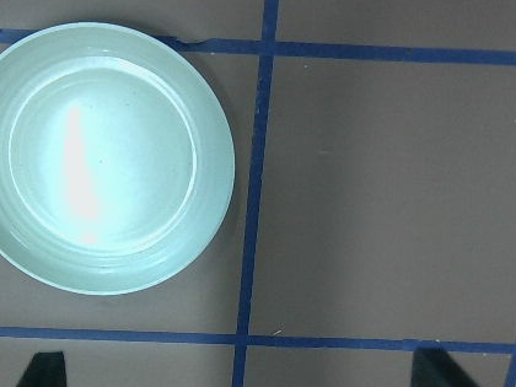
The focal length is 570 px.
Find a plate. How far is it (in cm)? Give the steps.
Position in the image: (95, 149)
Edge pixels: (95, 23), (95, 294)
Apparent span = 294 - 23 = 271 px
Real span ≈ 19.6 cm
Depth = focal length · real span / apparent span = 570 · 19.6 / 271 = 41.2 cm
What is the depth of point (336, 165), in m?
0.43
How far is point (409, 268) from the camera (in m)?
0.46
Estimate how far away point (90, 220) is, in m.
0.44
